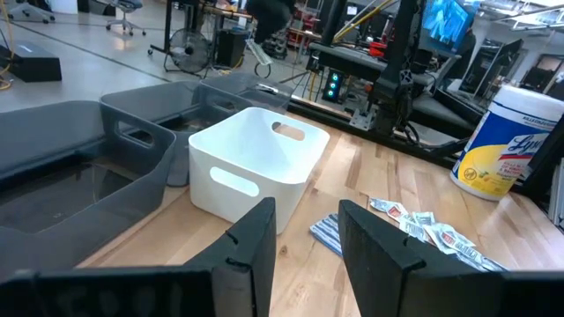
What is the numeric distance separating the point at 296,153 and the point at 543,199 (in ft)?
1.876

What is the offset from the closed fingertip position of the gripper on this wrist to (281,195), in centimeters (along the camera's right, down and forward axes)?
(-1.3, 1.7, 20.0)

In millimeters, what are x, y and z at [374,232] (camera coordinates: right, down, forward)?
(25, 19, 78)

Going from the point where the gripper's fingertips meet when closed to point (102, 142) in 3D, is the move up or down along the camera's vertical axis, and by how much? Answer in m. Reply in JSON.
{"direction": "up", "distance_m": 0.046}

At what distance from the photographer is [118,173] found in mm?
383

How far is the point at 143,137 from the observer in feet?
1.287

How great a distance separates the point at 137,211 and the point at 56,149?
0.140 m

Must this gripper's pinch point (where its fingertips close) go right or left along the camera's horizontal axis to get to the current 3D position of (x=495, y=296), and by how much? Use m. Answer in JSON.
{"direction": "right", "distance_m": 0.018}

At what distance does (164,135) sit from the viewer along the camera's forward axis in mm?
336

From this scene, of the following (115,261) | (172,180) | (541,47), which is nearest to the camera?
(115,261)

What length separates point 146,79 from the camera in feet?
9.462

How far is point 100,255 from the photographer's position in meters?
0.269

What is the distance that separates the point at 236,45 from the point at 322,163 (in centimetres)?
335.2

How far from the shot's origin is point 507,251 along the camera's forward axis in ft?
1.424

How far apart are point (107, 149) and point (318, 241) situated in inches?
12.37

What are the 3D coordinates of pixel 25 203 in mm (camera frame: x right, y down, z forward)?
(-283, 46, 308)

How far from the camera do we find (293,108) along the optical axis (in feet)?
2.624

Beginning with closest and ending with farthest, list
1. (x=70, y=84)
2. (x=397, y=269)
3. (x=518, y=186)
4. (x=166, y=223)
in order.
1. (x=397, y=269)
2. (x=166, y=223)
3. (x=518, y=186)
4. (x=70, y=84)

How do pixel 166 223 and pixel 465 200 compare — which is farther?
pixel 465 200

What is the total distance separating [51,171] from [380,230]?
420mm

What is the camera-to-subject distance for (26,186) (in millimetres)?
328

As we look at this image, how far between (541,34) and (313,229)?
420.3cm

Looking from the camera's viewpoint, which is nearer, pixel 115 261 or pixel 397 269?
pixel 397 269

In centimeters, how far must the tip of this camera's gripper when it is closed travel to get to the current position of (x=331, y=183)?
39.0

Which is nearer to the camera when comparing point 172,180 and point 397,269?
point 397,269

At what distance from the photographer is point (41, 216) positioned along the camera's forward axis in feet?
0.994

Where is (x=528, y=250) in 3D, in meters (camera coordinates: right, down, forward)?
(0.389, 0.142, 0.450)
